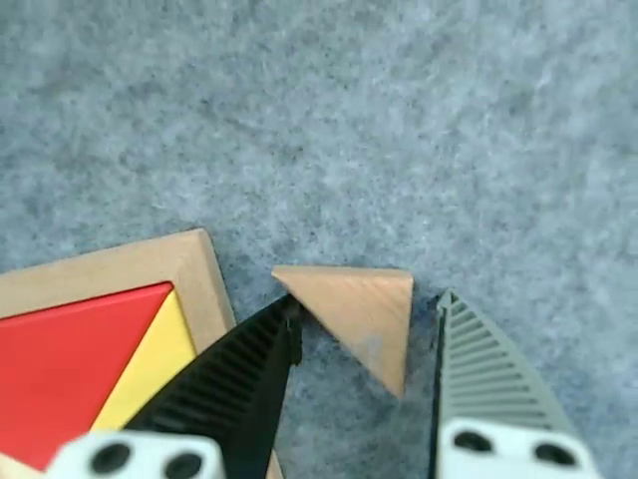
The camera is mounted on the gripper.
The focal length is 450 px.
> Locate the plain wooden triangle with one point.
[361, 308]
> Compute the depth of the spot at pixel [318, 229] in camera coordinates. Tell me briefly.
Roughly 11.6 centimetres from the viewpoint.
